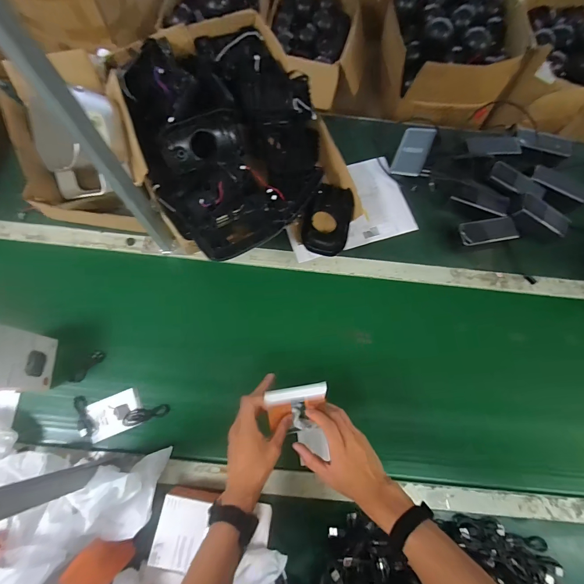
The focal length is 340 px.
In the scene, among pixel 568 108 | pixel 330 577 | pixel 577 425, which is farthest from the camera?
pixel 568 108

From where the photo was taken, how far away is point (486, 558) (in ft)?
1.80

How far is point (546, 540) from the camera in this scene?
0.61m

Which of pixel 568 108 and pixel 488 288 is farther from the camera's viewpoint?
pixel 568 108

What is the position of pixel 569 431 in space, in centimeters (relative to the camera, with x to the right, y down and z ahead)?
(57.9, 29.1, 70.0)

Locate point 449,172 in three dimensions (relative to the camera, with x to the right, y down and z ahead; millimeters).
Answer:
(370, -280, 784)

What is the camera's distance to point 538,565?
0.57m

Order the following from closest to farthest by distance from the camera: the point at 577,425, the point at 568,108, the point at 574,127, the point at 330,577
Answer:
the point at 330,577 → the point at 577,425 → the point at 574,127 → the point at 568,108

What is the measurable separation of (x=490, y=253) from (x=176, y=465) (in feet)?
2.60

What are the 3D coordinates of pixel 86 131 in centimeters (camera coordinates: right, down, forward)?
(-26.7, -20.9, 43.6)

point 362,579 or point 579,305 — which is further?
point 579,305

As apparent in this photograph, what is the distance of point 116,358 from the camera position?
687 millimetres

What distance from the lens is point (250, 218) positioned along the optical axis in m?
0.64

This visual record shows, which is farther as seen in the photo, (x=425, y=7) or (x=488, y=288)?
(x=425, y=7)

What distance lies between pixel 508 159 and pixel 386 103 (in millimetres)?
1048

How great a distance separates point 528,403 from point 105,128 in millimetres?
1001

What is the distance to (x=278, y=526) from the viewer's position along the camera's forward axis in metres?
0.58

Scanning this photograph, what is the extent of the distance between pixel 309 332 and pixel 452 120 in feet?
4.04

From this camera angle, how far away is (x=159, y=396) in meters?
0.71

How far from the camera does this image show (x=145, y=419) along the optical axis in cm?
63.6

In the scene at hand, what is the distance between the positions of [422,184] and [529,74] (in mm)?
1161

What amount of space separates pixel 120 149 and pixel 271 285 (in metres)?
0.42

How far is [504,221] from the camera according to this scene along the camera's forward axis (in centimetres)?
74.5
